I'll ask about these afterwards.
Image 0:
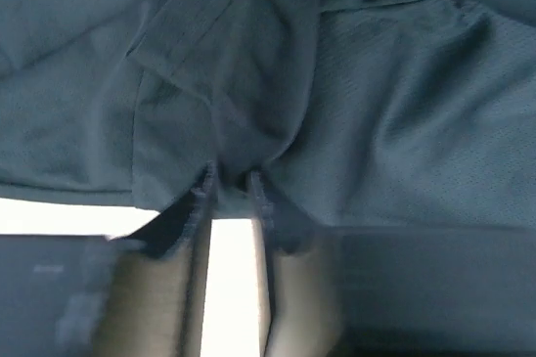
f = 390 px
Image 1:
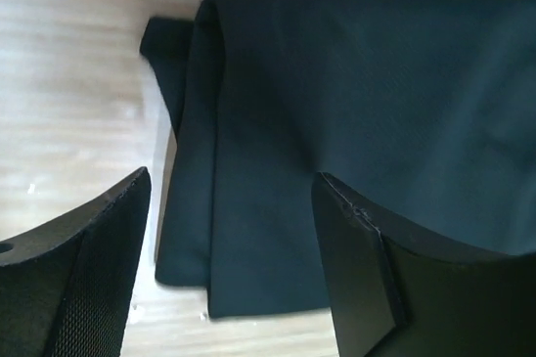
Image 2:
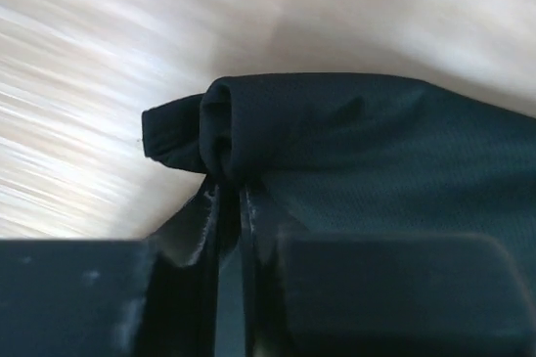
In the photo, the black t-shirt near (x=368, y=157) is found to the right of the gripper.
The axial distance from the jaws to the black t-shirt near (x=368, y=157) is 0.6 cm.
